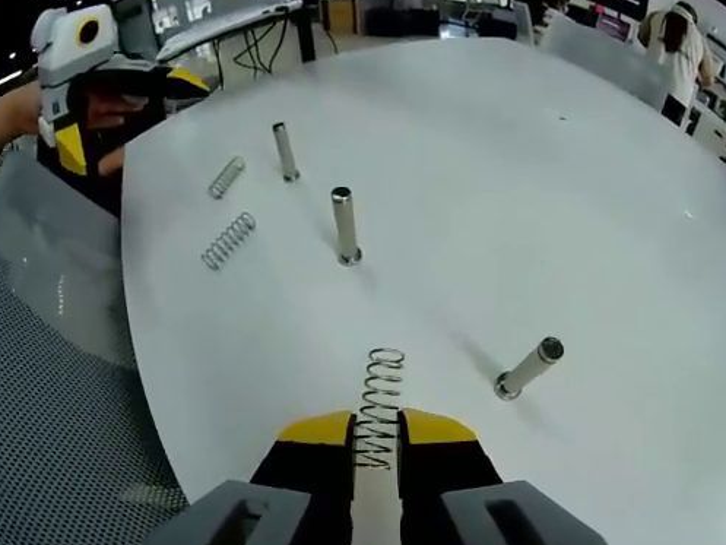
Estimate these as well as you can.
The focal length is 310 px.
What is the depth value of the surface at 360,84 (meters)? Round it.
approx. 0.44 m
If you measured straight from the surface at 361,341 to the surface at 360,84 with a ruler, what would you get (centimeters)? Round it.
approx. 44 cm
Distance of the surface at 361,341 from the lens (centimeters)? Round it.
approx. 18 cm
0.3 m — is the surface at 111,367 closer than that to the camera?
yes
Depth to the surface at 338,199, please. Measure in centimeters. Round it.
approx. 17 cm
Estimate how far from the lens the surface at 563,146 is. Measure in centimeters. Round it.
approx. 31 cm
